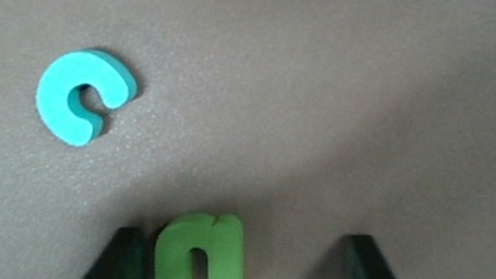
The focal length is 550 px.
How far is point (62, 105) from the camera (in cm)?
14.3
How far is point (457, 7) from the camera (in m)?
0.15
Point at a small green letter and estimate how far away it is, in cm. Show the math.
Position in the image: (215, 234)
Edge pixels: (156, 261), (243, 261)
Apparent size = 243 - 156 = 87 px
Physical size ≈ 2.3 cm
Depth = focal length * physical size / apparent size = 550 * 2.3 / 87 = 14.5 cm
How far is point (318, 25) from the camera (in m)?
0.15
